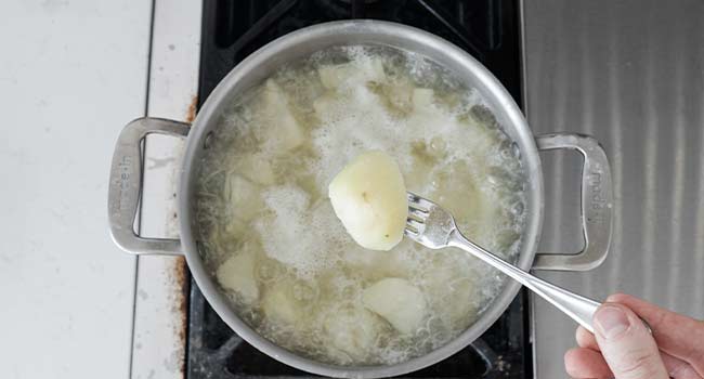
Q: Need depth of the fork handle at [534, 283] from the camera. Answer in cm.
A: 68.8
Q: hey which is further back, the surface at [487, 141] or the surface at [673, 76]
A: surface at [673, 76]
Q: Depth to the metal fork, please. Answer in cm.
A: 72.8
